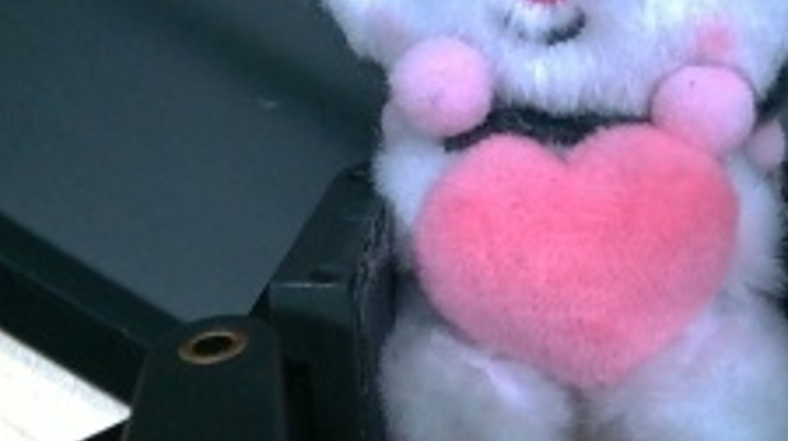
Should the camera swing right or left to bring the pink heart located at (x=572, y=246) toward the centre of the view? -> Right.
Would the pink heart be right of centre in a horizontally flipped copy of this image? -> No.
